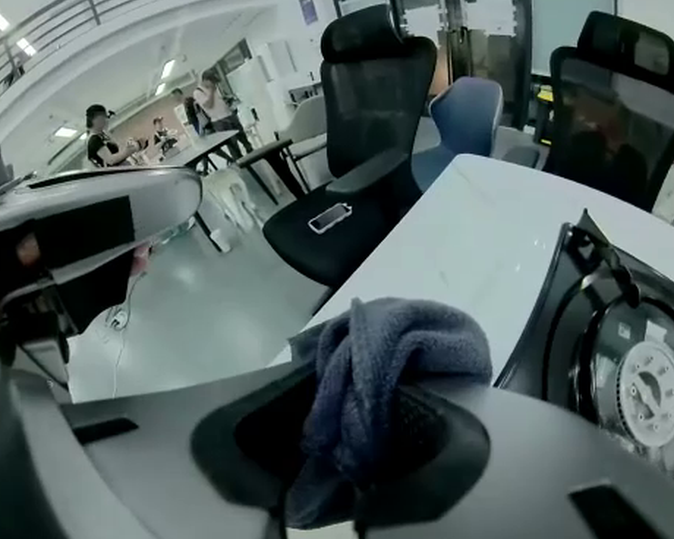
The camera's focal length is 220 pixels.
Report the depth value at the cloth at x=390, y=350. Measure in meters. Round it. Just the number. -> 0.08
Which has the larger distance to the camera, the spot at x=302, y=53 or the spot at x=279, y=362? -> spot at x=302, y=53
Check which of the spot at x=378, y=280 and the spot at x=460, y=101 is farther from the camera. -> spot at x=460, y=101
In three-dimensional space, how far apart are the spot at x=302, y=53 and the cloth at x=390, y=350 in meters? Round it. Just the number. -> 4.43
